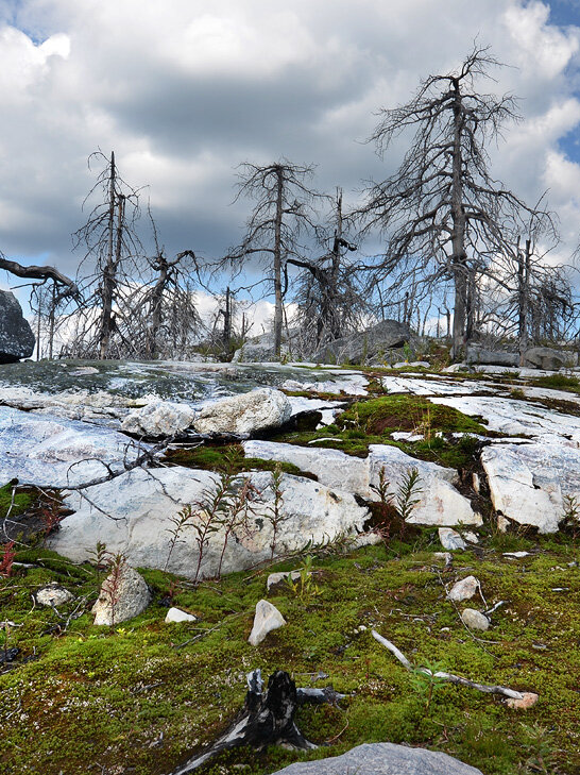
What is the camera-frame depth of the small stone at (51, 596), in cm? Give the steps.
Opposite edges: (34, 602), (68, 590)
True size across the line of sight: about 21.8 cm
Size in the image = sqrt((68 - 34)^2 + (602 - 590)^2) = 36 px
Focal length: about 490 px
Depth = focal length * true size / size in the image = 490 * 21.8 / 36 = 296.7 cm
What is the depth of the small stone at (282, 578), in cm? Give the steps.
Opposite edges: (266, 583), (300, 572)
True size across the line of sight: about 24.8 cm
Size in the image = sqrt((300 - 266)^2 + (583 - 572)^2) = 36 px
Depth = focal length * true size / size in the image = 490 * 24.8 / 36 = 337.6 cm
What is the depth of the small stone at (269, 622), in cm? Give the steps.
Opposite edges: (247, 640), (282, 615)
True size across the line of sight: about 23.5 cm
Size in the image = sqrt((282 - 247)^2 + (640 - 615)^2) = 43 px
Depth = focal length * true size / size in the image = 490 * 23.5 / 43 = 267.8 cm
